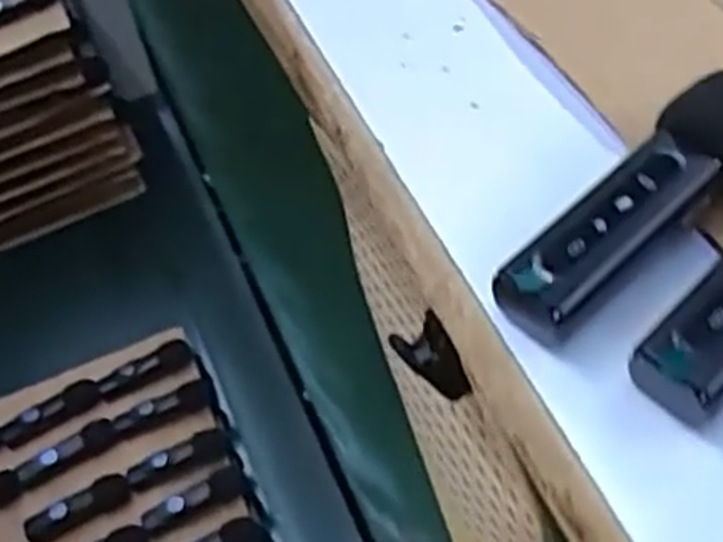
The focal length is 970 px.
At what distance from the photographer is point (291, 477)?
2.214ft

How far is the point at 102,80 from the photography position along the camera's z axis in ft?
2.43

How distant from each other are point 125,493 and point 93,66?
31.6cm

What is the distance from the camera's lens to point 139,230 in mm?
820

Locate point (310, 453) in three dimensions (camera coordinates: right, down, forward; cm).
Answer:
(-3.3, 12.7, 68.4)

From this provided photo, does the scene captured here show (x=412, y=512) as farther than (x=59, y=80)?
No

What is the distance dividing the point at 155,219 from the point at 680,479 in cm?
71.3

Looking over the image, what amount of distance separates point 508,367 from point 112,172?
69.9 cm

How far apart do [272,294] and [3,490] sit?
232mm

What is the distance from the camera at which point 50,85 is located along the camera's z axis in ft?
2.39

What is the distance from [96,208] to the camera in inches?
32.81

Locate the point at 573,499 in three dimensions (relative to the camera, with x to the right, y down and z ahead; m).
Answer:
(0.033, 0.035, 0.147)

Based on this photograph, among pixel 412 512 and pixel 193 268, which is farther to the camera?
pixel 193 268

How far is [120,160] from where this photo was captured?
810 millimetres

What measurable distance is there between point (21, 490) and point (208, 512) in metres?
0.13

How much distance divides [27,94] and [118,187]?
123mm

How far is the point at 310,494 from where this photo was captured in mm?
660

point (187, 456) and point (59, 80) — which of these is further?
point (59, 80)

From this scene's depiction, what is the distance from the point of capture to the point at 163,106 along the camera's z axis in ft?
2.98

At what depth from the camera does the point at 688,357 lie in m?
0.14

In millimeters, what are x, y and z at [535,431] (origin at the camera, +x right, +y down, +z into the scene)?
(28, 26, 155)
